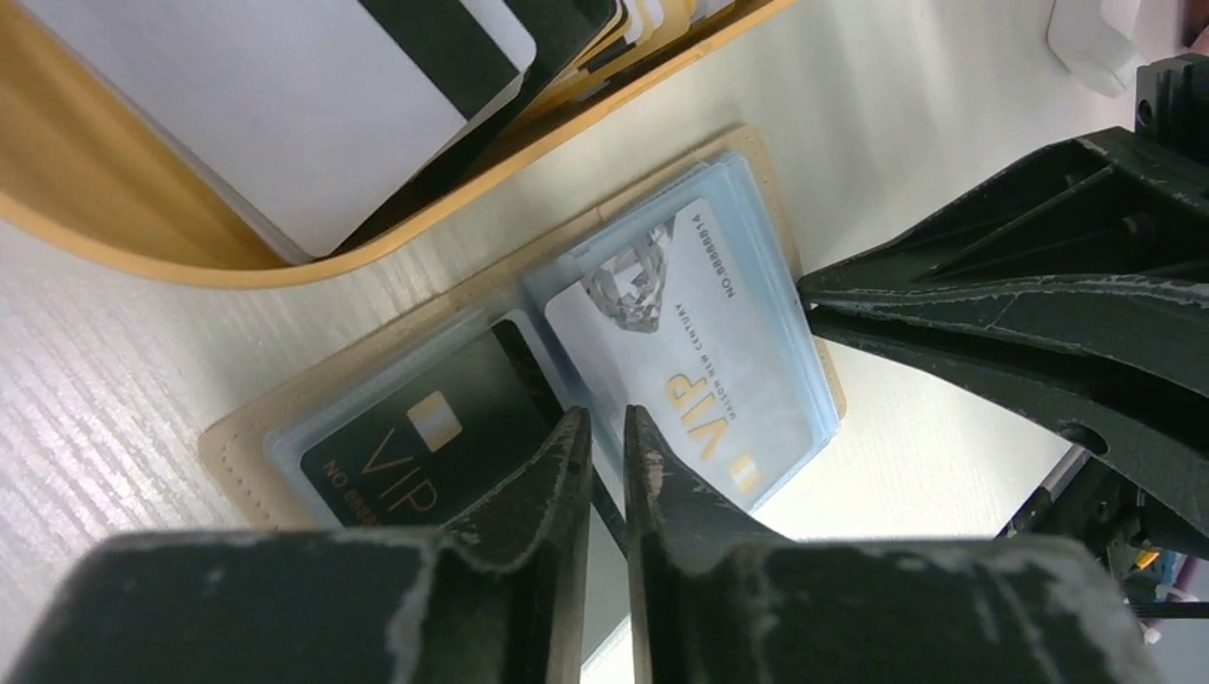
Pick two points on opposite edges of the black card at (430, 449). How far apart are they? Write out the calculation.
True size ~ 5.2 cm
Edge pixels: (335, 514), (542, 375)
Apparent size = sqrt((542 - 335)**2 + (514 - 375)**2) = 249 px
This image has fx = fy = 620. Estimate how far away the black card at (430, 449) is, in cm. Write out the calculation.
Distance = focal length * true size / apparent size = 620 * 5.2 / 249 = 12.9 cm
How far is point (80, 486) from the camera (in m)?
0.110
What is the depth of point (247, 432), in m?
0.122
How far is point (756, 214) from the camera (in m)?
0.175
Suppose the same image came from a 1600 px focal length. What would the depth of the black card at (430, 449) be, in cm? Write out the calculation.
Distance = focal length * true size / apparent size = 1600 * 5.2 / 249 = 33.4 cm
